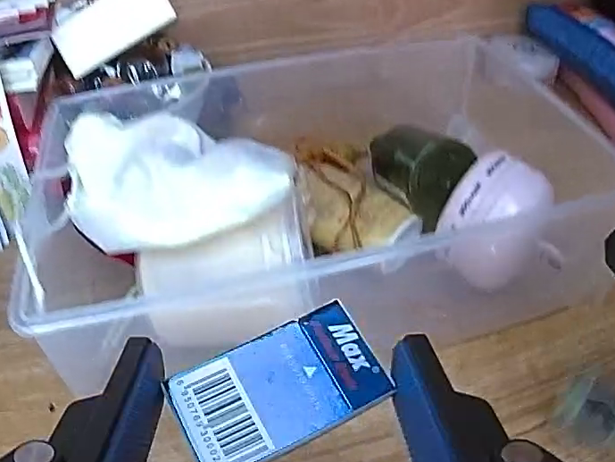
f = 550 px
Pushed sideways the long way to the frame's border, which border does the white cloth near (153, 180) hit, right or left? Right.
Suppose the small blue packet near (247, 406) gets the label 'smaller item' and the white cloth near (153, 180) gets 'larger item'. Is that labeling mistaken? No.
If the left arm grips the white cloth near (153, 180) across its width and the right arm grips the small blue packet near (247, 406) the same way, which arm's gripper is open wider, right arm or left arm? Left arm.
